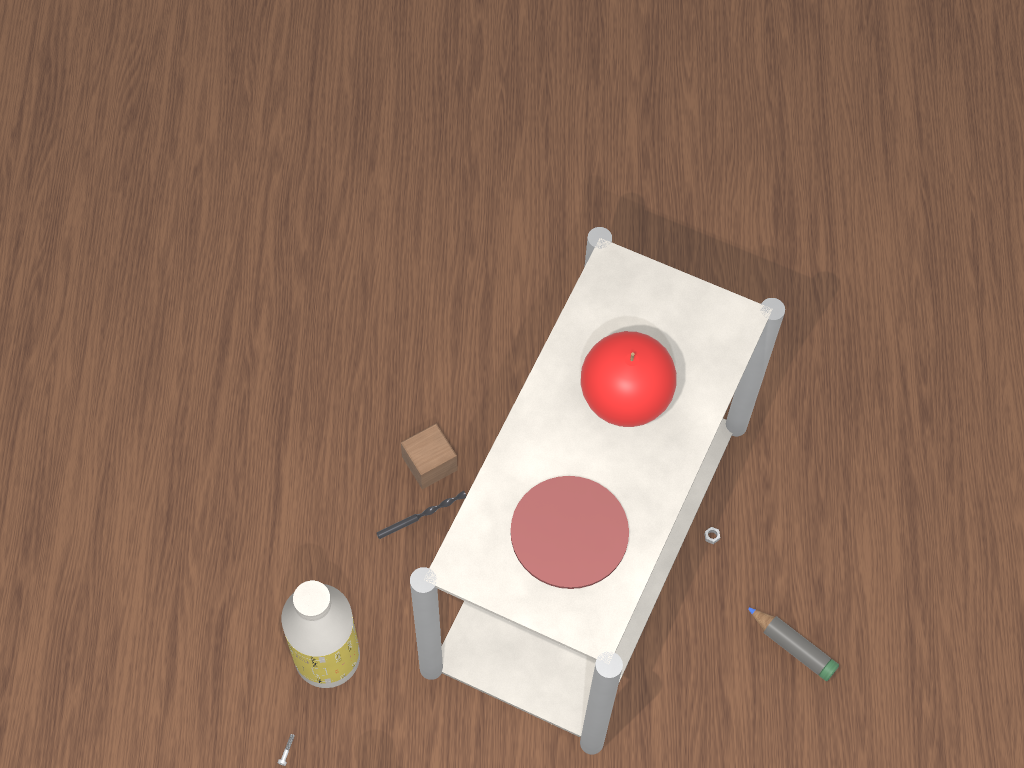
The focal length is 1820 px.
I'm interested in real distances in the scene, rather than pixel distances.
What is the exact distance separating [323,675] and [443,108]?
617 mm

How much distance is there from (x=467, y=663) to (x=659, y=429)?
308 mm

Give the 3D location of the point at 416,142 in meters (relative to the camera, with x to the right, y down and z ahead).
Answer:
(-0.097, -0.245, 1.847)

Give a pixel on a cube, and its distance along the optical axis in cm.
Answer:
(429,456), 166.0 cm

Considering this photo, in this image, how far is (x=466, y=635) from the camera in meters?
1.623

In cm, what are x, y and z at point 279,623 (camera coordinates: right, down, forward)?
(-20.8, 21.5, 163.0)

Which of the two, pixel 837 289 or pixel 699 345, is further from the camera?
pixel 837 289

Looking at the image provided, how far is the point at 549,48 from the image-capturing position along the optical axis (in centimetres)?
189.8

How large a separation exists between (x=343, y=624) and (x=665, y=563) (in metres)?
0.319

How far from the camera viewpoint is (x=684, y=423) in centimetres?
145.5

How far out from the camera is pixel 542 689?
5.259 feet

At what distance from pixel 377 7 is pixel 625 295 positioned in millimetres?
576

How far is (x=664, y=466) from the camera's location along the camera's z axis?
143.9 centimetres

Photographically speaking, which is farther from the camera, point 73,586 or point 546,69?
point 546,69

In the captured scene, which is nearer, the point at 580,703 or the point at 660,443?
the point at 660,443

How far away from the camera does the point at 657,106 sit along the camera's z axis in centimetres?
187.0

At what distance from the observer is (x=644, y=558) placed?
1.406 m

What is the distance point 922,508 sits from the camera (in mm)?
1686
